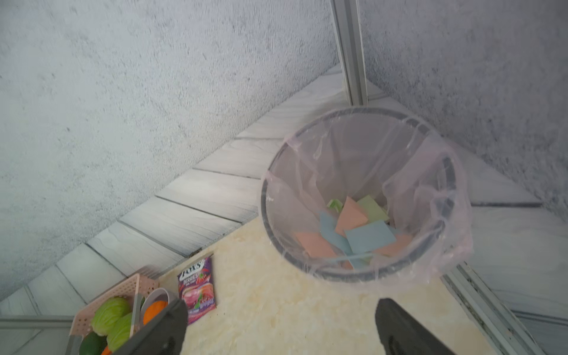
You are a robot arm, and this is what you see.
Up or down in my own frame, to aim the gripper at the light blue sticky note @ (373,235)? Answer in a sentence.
For pointing at the light blue sticky note @ (373,235), the required vertical shift in the gripper frame is down.
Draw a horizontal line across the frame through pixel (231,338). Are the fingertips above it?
Yes.
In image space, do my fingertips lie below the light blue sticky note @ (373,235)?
Yes.
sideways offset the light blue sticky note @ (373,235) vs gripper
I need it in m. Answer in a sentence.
The left/right gap between the gripper fingers and the light blue sticky note @ (373,235) measures 0.156 m to the right.
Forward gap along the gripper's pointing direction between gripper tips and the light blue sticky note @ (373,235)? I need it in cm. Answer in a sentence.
In the gripper's forward direction, the gap from the tips to the light blue sticky note @ (373,235) measures 20.8 cm.
